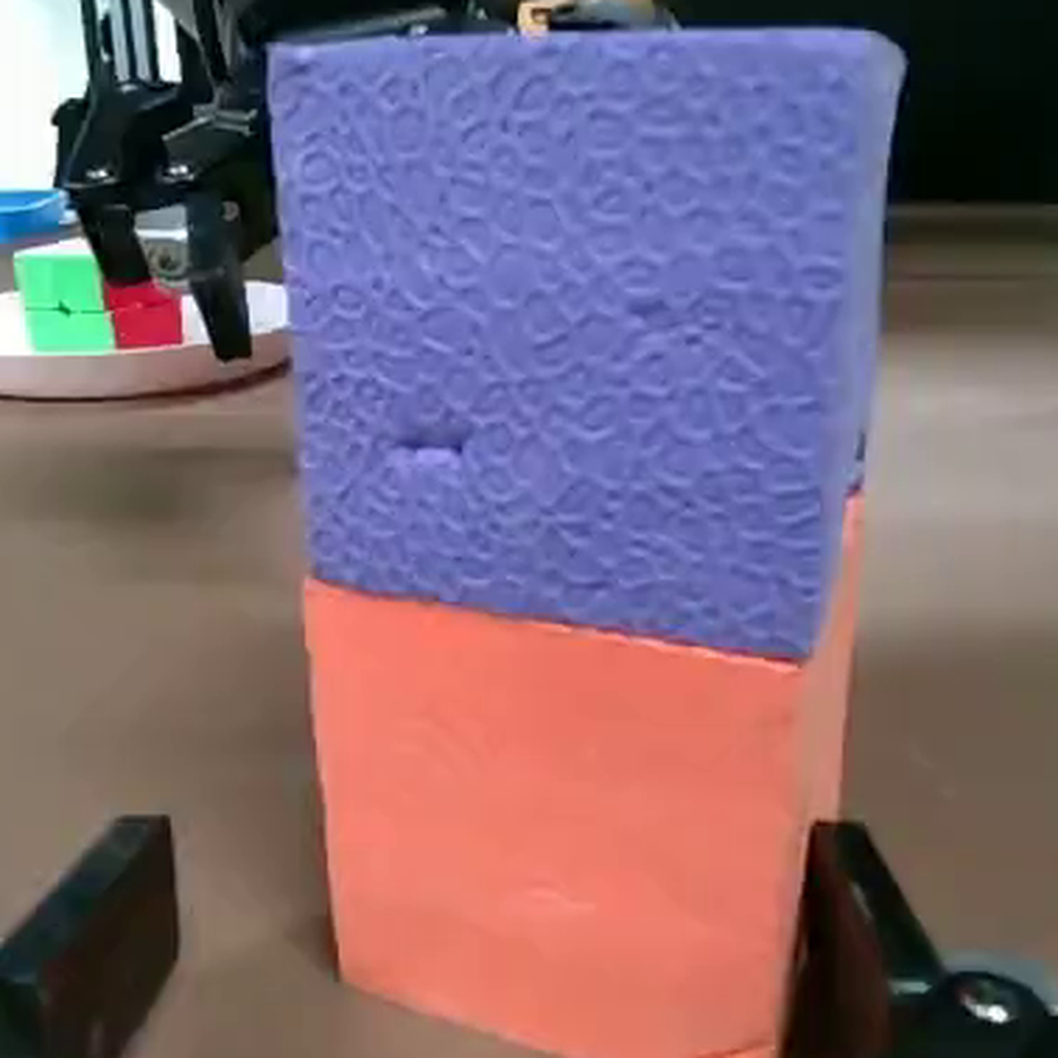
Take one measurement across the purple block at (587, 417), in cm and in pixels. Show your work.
Physical span ≈ 5.9 cm
Endpoints: (587, 34), (587, 625)
Span in the image = 625 - 34 = 591 px
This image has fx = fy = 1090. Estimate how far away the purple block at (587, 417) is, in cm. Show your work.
Distance from the camera = focal length × physical span / span in the image = 1090 × 5.9 / 591 = 10.9 cm
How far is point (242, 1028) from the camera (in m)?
0.144
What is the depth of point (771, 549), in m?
0.108
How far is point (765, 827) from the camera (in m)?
0.118
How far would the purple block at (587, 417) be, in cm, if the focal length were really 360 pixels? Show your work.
Distance from the camera = focal length × physical span / span in the image = 360 × 5.9 / 591 = 3.6 cm
